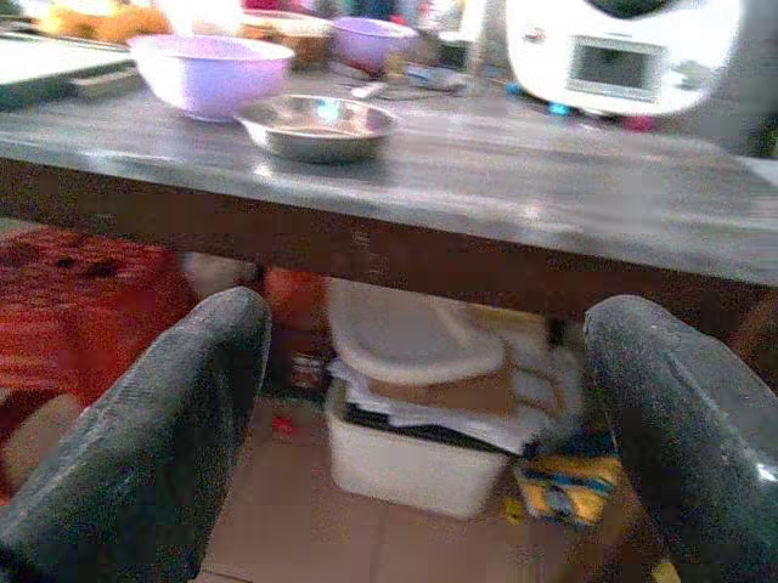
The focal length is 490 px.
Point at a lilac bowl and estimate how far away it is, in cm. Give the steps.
Location: (203, 75)
Endpoints: (145, 78), (285, 78)
Apparent size = 285 - 145 = 140 px
True size ≈ 12.7 cm
Distance = focal length × true size / apparent size = 490 × 12.7 / 140 = 44.5 cm
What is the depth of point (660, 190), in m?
0.452
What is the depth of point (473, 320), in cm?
95.3
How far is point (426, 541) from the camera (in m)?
0.891
